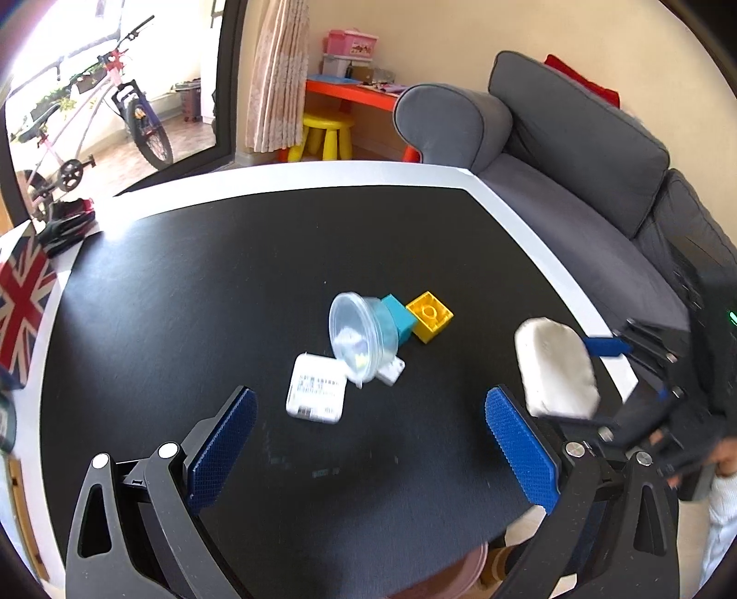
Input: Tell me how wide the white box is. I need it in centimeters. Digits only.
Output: 4.0
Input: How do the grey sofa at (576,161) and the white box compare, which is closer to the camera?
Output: white box
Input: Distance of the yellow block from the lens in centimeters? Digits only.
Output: 24.4
